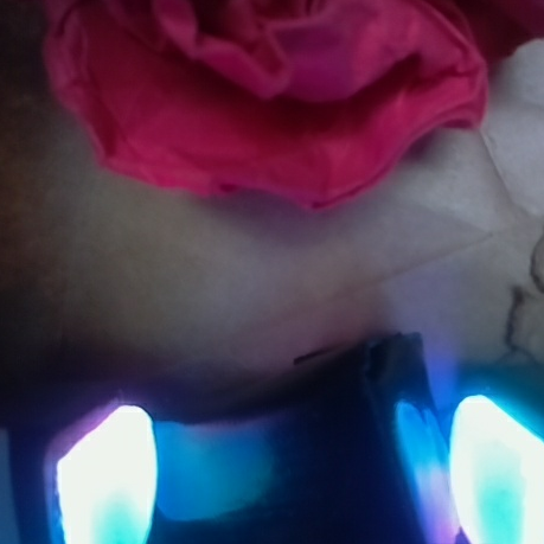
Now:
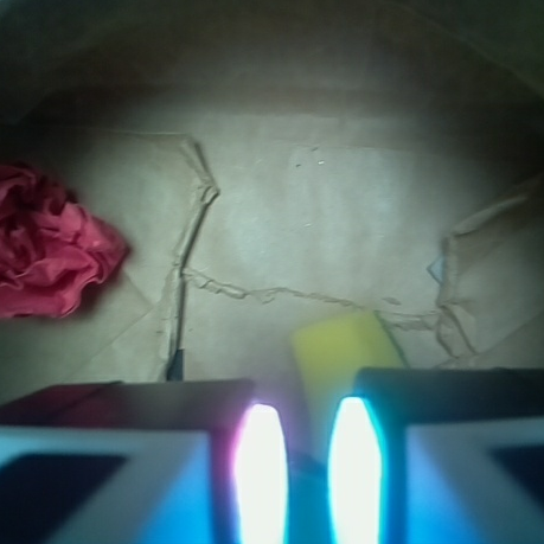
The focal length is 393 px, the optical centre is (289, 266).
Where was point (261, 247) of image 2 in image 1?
out of view
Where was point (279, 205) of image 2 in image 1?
out of view
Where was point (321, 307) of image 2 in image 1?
out of view
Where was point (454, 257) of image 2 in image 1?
out of view
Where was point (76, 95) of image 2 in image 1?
out of view
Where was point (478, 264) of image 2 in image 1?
out of view
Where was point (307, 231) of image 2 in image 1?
out of view
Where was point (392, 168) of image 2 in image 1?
out of view
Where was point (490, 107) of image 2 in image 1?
out of view
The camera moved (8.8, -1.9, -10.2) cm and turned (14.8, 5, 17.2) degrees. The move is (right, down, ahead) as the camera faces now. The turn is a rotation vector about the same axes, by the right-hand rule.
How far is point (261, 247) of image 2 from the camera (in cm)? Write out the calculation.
In image 1: out of view, so can't triangulate
Estimated depth ≈ 16.0 cm
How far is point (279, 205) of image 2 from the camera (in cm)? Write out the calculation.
In image 1: out of view, so can't triangulate
Estimated depth ≈ 16.0 cm
